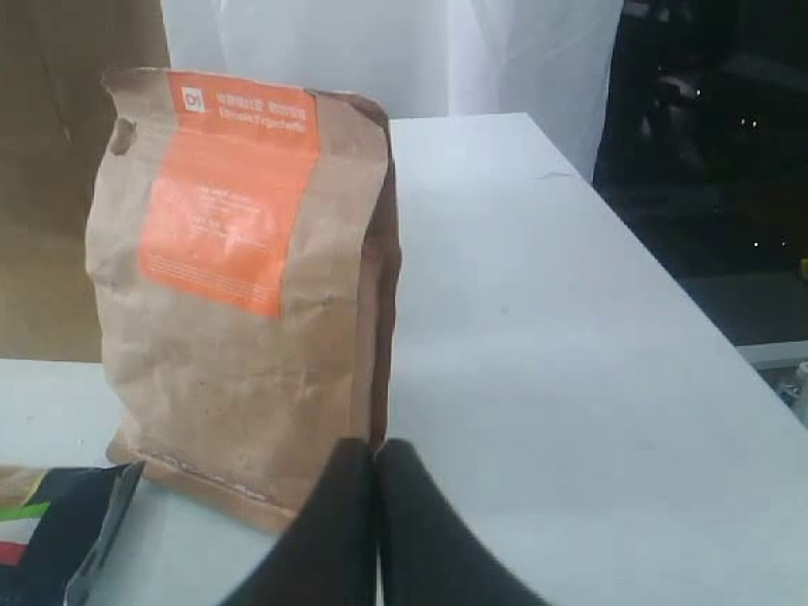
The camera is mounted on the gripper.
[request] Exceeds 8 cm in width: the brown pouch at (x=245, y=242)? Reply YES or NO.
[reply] YES
